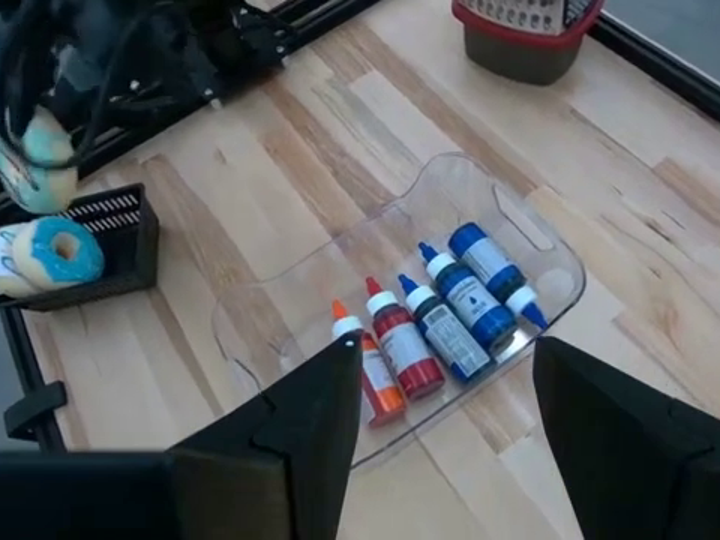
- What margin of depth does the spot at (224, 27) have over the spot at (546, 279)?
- 19.2 centimetres
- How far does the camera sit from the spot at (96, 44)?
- 35.5 centimetres
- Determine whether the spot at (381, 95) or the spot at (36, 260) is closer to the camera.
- the spot at (36, 260)
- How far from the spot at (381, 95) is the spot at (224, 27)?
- 21.2 centimetres
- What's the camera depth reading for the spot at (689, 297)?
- 41.6 centimetres
